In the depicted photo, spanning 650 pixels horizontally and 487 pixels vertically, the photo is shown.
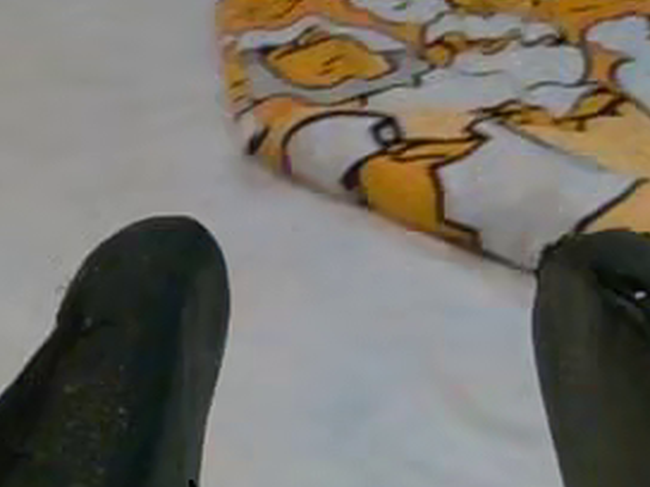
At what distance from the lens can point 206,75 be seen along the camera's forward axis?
763 mm

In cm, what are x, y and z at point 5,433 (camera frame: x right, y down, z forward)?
(-2.2, 1.3, 6.8)

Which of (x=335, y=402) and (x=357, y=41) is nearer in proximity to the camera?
(x=335, y=402)

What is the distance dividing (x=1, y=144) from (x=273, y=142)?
0.198 m

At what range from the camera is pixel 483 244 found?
508mm

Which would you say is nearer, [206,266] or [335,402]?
[206,266]

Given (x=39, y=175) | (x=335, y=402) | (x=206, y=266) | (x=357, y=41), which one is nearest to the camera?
(x=206, y=266)

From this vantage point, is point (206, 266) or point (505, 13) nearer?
point (206, 266)

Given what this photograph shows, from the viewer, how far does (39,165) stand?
24.94 inches

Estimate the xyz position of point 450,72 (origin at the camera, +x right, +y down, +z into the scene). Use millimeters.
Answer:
(92, -126, 714)

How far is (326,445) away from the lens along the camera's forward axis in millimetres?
402

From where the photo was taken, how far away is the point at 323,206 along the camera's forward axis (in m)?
0.570

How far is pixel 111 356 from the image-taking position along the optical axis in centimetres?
7.3

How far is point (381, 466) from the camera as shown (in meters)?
0.391

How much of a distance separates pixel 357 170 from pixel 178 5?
1.366ft

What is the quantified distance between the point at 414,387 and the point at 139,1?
607 mm

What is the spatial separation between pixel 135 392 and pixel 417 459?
1.108 ft

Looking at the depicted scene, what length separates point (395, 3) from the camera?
0.857 metres

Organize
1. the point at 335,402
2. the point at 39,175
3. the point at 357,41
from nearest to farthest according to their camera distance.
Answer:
the point at 335,402
the point at 39,175
the point at 357,41

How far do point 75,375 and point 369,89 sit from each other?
0.630 m

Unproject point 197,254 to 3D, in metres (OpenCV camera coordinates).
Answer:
(-0.013, 0.001, 0.096)

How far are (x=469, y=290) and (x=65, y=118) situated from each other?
35.8cm

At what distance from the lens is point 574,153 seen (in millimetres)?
538
